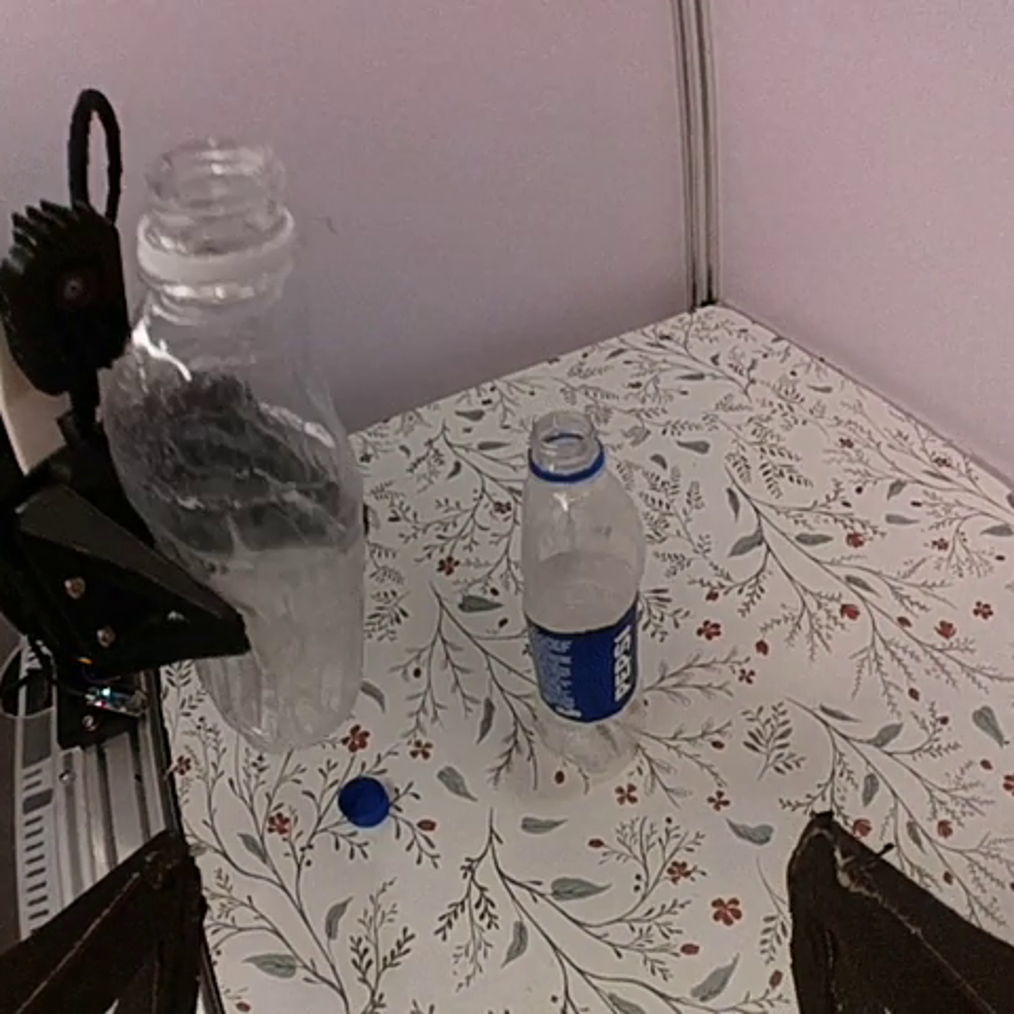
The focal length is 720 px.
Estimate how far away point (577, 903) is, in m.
0.348
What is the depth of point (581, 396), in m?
0.720
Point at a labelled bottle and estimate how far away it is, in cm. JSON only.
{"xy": [581, 539], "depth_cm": 29.4}
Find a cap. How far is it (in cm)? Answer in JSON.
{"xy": [362, 801], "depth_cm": 40.3}
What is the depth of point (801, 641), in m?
0.452
